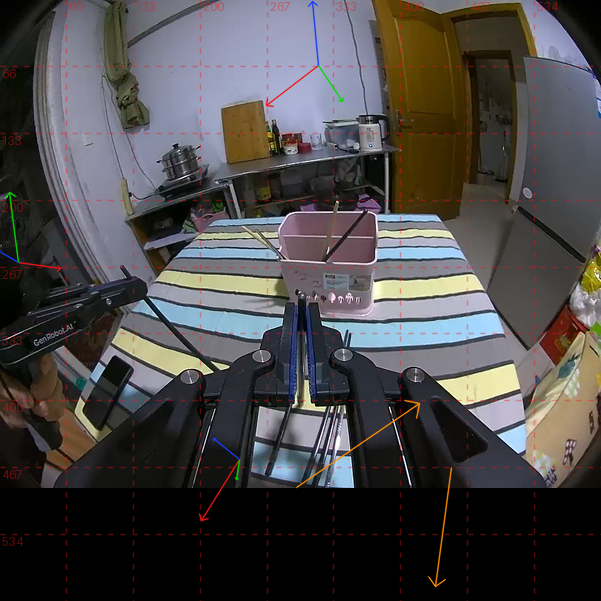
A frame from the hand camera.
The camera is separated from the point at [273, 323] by 372mm.
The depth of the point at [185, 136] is 1428mm.
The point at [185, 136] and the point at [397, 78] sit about 1581mm from each other.
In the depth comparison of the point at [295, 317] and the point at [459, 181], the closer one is the point at [295, 317].
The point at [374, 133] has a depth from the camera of 1242mm.
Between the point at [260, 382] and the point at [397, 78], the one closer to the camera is the point at [260, 382].
